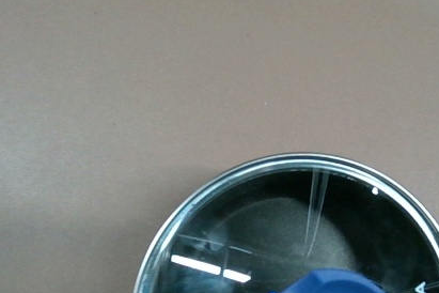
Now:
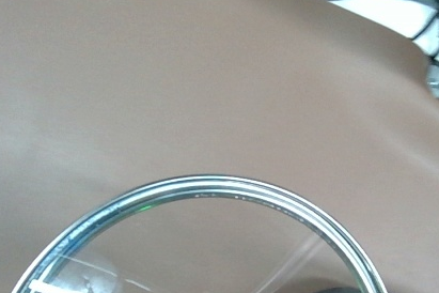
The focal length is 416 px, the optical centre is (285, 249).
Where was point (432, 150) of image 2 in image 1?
out of view
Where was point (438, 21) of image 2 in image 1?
out of view
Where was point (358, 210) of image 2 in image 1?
[287, 56]
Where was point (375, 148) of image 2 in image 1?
out of view
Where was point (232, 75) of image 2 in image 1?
out of view
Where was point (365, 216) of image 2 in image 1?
[301, 65]
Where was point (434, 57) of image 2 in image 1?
out of view
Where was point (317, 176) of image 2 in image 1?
[212, 10]
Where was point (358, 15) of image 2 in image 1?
out of view
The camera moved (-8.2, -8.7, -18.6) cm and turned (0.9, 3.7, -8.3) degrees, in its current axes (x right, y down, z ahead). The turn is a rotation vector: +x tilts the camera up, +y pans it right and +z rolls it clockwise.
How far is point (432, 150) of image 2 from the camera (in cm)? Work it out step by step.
Same point in image 1: out of view, so can't triangulate
Estimated depth ≈ 49.6 cm
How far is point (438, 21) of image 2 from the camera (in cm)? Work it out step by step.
Same point in image 1: out of view, so can't triangulate
Estimated depth ≈ 50.0 cm
